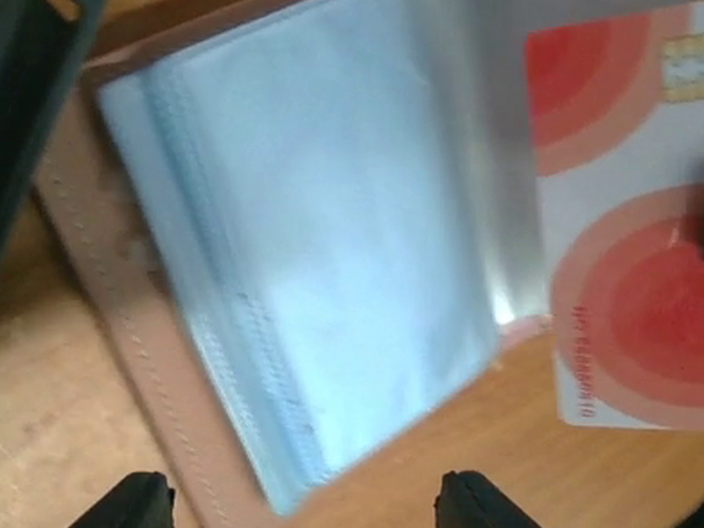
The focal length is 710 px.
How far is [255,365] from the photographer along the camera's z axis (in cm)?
13.7

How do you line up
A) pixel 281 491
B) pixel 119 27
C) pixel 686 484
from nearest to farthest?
pixel 119 27 → pixel 281 491 → pixel 686 484

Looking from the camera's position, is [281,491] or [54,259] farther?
[281,491]

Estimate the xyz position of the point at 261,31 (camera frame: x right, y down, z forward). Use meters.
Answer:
(-0.016, -0.042, 0.125)

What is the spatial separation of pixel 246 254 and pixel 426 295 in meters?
0.047

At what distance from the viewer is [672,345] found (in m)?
0.145

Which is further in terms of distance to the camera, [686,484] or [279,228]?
[686,484]

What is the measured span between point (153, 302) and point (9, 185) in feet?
0.170

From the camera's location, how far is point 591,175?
0.138 m

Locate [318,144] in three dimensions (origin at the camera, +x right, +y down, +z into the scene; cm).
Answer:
(-0.7, -2.3, 13.6)

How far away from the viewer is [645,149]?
13.3 cm

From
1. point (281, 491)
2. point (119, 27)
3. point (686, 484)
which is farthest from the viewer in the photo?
point (686, 484)

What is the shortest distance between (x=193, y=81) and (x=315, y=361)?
0.060 metres

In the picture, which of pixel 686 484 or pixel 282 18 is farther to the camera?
pixel 686 484

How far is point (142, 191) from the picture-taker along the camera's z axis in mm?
117

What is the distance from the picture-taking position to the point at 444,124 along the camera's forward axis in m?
0.157

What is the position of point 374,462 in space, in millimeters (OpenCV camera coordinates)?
(5, 49, 175)

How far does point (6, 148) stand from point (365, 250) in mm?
80

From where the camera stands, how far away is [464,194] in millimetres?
164

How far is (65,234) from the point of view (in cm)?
11.9

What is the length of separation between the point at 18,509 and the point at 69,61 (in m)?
0.085

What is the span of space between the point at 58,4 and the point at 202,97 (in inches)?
1.60

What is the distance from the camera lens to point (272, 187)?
13.2 centimetres
